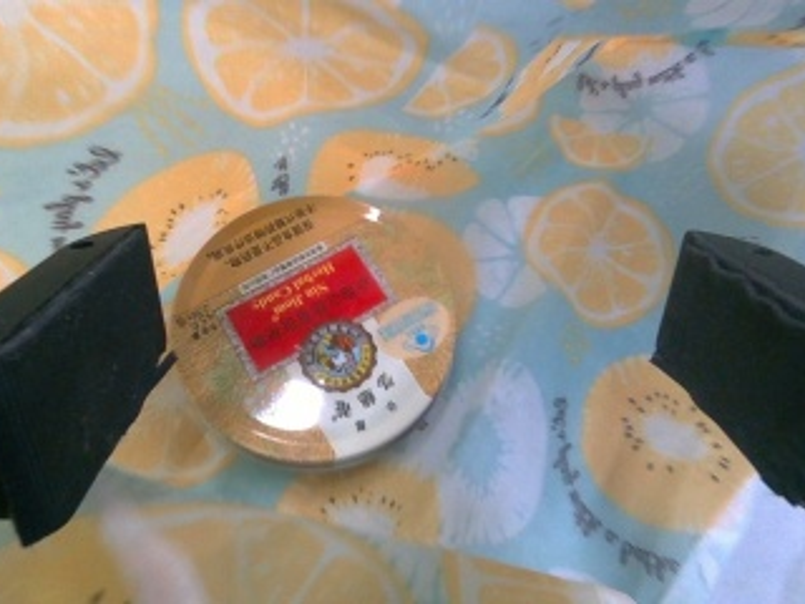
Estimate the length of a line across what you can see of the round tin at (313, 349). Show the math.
Actual size ≈ 6.9 cm
Opposite edges: (313, 197), (313, 464)
Size in the image = 464 − 197 = 267 px
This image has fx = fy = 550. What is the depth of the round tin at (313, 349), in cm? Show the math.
Depth = focal length × actual size ÷ size in the image = 550 × 6.9 ÷ 267 = 14.2 cm
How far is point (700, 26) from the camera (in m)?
0.18
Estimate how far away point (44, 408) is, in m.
0.06
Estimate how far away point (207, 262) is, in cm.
13.9
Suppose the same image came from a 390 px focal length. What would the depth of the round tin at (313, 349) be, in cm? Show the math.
Depth = focal length × actual size ÷ size in the image = 390 × 6.9 ÷ 267 = 10.1 cm
